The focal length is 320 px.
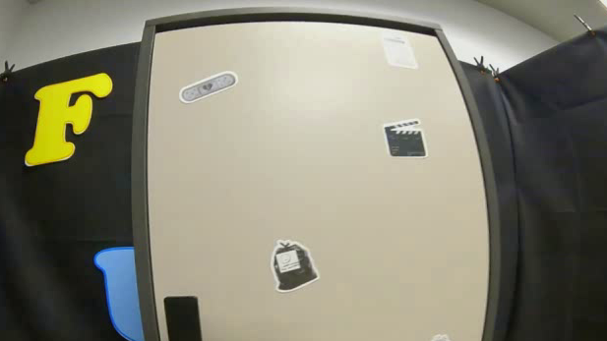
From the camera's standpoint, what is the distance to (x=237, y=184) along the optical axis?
0.295 meters

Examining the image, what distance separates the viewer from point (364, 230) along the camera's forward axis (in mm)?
295

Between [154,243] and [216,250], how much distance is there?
63 millimetres

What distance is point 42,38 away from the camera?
879 millimetres

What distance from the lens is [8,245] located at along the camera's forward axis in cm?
60.0

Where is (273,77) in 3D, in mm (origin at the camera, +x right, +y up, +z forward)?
(-28, 114, 332)

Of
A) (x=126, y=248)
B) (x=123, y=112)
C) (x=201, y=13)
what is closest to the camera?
(x=201, y=13)

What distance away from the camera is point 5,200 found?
2.105 feet

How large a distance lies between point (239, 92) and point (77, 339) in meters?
0.812

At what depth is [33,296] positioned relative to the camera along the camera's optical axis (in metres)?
0.577

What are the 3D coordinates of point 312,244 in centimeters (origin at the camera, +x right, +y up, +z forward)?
(0.9, -7.7, 28.6)

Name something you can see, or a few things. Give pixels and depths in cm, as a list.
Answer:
- shoe cabinet [317, 200]: 29.8 cm

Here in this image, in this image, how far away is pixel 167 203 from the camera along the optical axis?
287 mm

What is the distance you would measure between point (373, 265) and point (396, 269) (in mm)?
25

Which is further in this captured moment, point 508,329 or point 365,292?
point 508,329

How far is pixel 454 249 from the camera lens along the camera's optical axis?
0.982ft

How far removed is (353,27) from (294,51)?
0.092 metres

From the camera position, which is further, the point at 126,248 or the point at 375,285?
the point at 126,248
